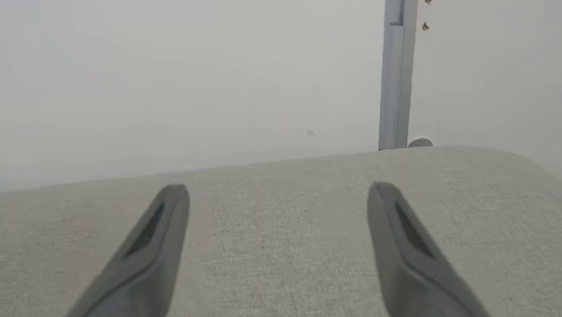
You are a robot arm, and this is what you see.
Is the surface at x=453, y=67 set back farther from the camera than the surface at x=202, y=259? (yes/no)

yes

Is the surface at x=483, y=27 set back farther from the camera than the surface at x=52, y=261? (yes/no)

yes

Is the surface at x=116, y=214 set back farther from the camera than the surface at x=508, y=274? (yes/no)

yes

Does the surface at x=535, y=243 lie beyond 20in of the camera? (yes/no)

no

